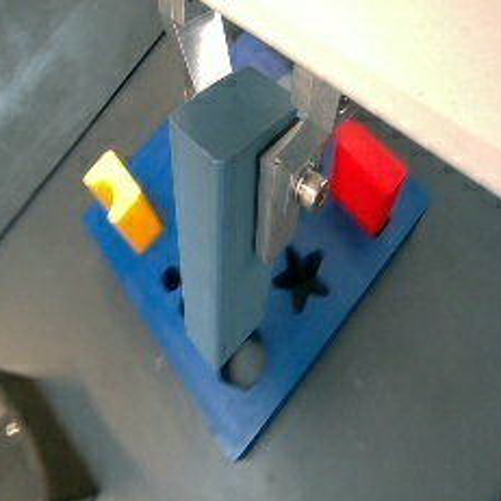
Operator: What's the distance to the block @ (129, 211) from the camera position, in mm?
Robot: 272
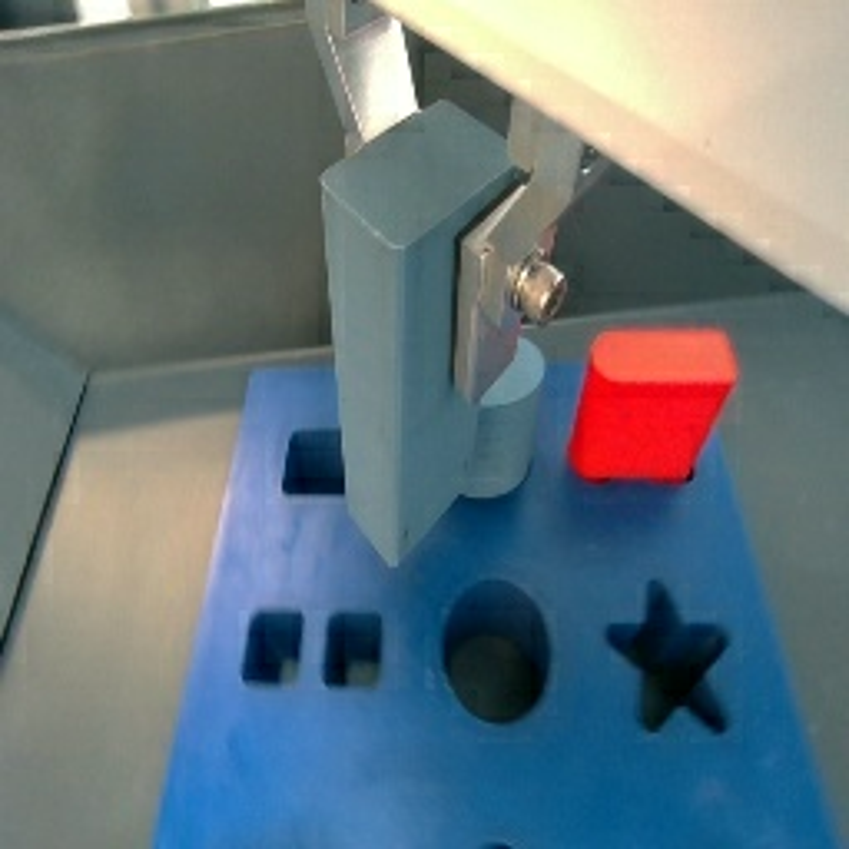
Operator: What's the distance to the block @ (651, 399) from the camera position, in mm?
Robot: 197
